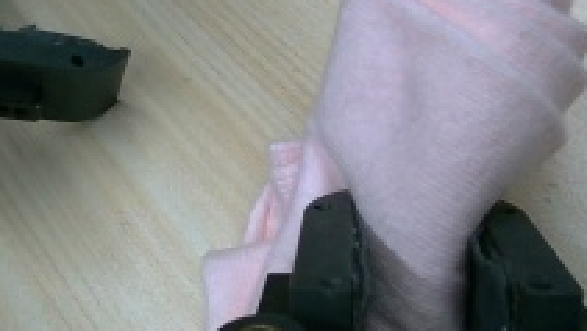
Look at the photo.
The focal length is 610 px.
camera range to point x=491, y=45: 8 centimeters
spatial distance point x=104, y=190 to the bunched pale pink cloth located at x=438, y=101: 10 centimeters
distance between point x=491, y=23 and point x=518, y=262: 3 centimeters
farther one between the bunched pale pink cloth located at x=438, y=101 and point x=104, y=190: point x=104, y=190
point x=491, y=23 camera range: 8 centimeters
point x=20, y=140 observed depth: 17 centimeters
range to point x=268, y=157: 14 centimeters
measured depth of point x=457, y=146: 8 centimeters
